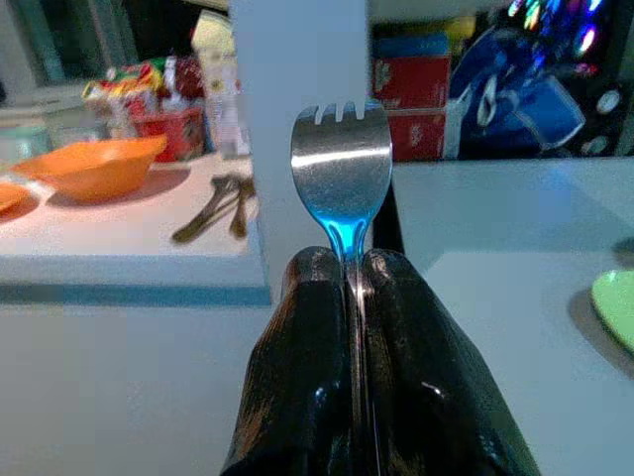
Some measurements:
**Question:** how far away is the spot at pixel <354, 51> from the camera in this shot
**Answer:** Approx. 26.8 centimeters

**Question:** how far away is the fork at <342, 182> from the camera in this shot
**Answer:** Approx. 11.3 centimeters

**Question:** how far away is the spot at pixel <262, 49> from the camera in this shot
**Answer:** Approx. 27.9 centimeters

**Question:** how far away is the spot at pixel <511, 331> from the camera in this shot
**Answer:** Approx. 36.1 centimeters

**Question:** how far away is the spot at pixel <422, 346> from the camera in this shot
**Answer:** Approx. 6.2 centimeters

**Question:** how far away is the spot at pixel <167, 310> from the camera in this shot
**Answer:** Approx. 43.4 centimeters

